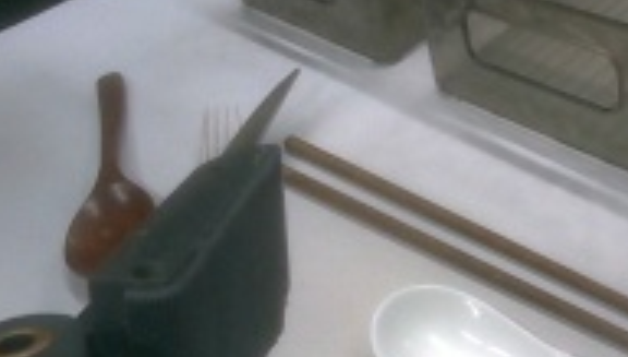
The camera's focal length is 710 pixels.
[request] Which is further into the scene, the spot at (531, 237) or the spot at (122, 152)?
[reply] The spot at (122, 152)
[request] Which is further into the scene, the spot at (488, 263) or the spot at (57, 185)?
[reply] The spot at (57, 185)
[request] Which is further into the scene, the spot at (420, 96) or the spot at (475, 18)?
[reply] The spot at (420, 96)
[request] For this image, determine the depth of the spot at (531, 325).
[reply] 10.1 inches
[request] Between the spot at (531, 325) and the spot at (475, 18), what's the distance?
[reply] 5.8 inches
[request] What's the length of the vector from the spot at (488, 263) to the spot at (122, 152)?
[reply] 8.6 inches
